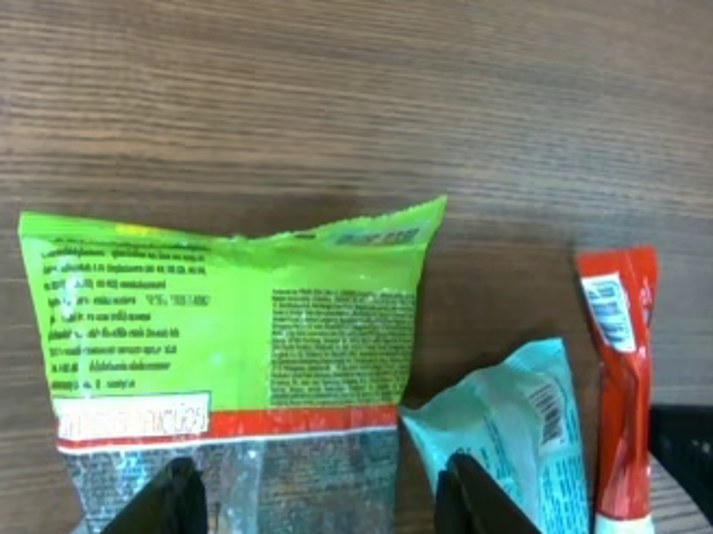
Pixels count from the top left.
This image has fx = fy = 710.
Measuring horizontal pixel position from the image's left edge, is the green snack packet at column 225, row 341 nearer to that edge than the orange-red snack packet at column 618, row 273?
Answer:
yes
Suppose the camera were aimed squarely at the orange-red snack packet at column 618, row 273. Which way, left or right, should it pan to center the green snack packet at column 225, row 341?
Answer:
left
